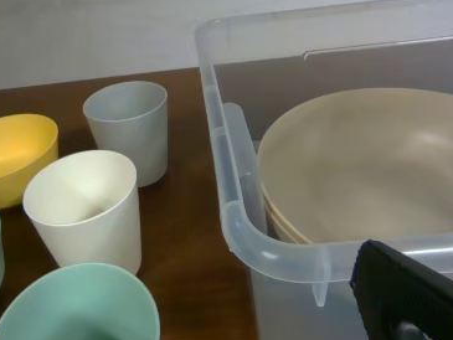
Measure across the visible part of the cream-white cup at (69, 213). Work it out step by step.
Actual size ≈ 7.0 cm
Endpoints: (28, 215), (138, 210)
Size in pixels = √((138 - 28)² + (215 - 210)²) = 110 px
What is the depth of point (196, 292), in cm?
28.1
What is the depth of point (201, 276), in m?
0.292
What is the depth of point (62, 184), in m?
0.297
